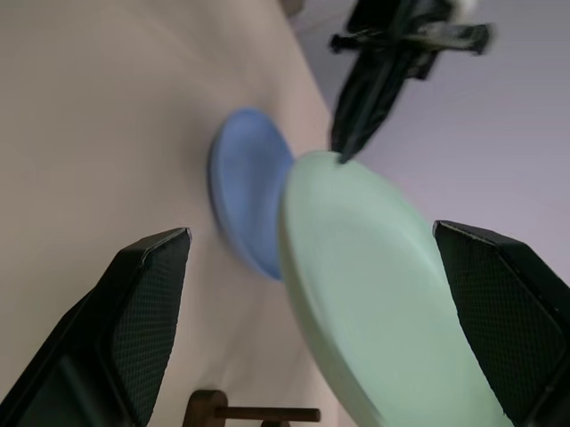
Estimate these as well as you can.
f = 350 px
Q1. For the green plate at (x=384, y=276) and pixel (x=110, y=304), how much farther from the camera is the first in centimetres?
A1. 15.7

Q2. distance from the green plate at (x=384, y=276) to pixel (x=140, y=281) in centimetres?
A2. 17.9

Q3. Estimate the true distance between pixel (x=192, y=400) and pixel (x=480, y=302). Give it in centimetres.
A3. 22.4

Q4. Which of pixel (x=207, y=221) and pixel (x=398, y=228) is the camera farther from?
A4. pixel (x=207, y=221)

